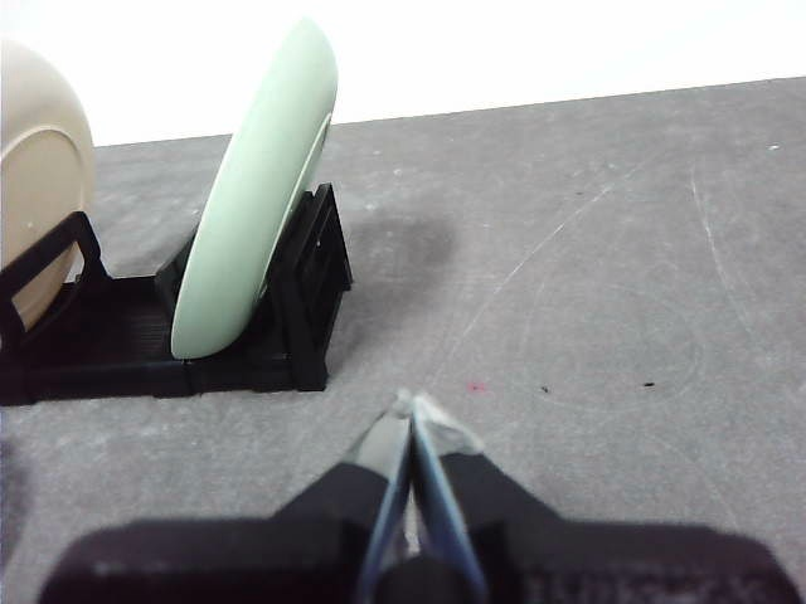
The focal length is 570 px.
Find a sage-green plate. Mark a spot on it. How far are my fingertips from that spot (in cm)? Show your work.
Where the fingertips would meet: at (412, 409), depth ≈ 13.4 cm
Sage-green plate: at (272, 154), depth ≈ 23.4 cm
Ahead = object depth - fingertip depth = 23.4 - 13.4 = 10.0 cm
Right of the fingertips ≈ -5.8 cm
Down from the fingertips ≈ -8.6 cm
Total distance = √(ahead² + right² + down²) = √(10.0² + (-5.8)² + (-8.6)²) = 14.4 cm
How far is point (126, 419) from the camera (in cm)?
31.9
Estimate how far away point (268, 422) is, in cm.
30.4
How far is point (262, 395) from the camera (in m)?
0.32
